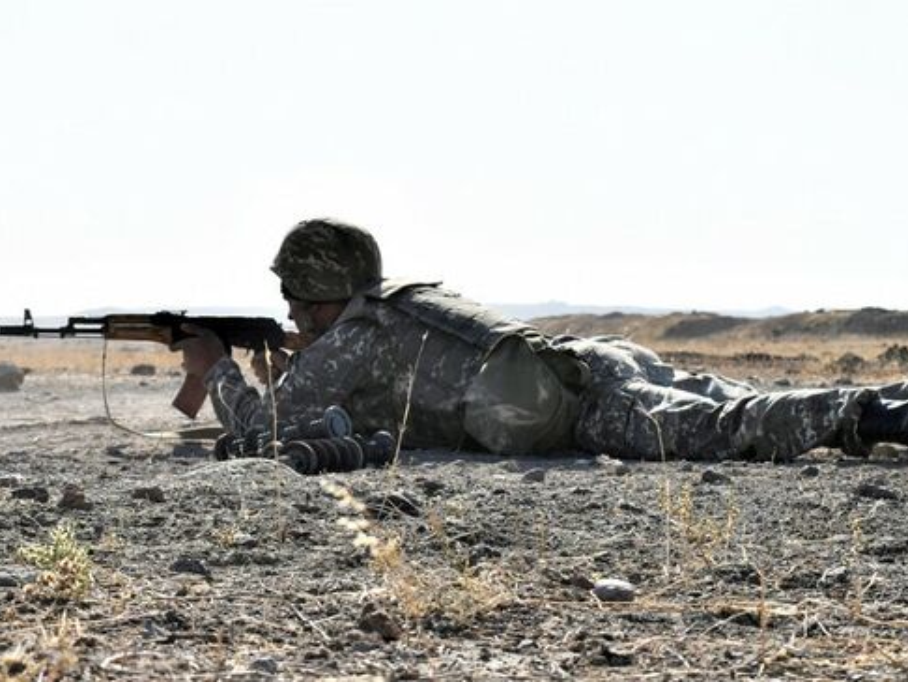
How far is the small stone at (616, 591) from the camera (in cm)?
445.7
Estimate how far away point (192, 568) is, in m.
4.879
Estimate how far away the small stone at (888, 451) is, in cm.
864.1
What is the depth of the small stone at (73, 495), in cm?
615.6
